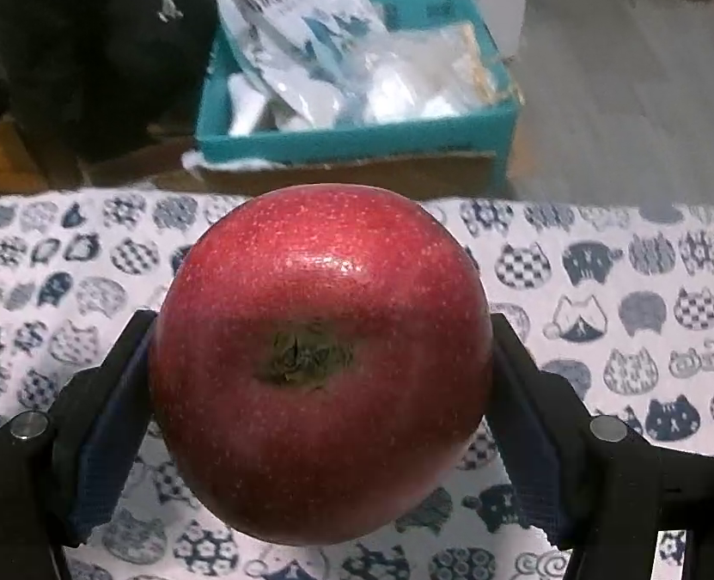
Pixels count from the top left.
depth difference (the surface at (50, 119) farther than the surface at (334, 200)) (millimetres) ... 512
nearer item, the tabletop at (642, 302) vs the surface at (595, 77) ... tabletop at (642, 302)
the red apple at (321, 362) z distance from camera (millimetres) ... 78
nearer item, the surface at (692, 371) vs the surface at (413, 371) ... surface at (413, 371)
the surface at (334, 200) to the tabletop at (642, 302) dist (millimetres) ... 355
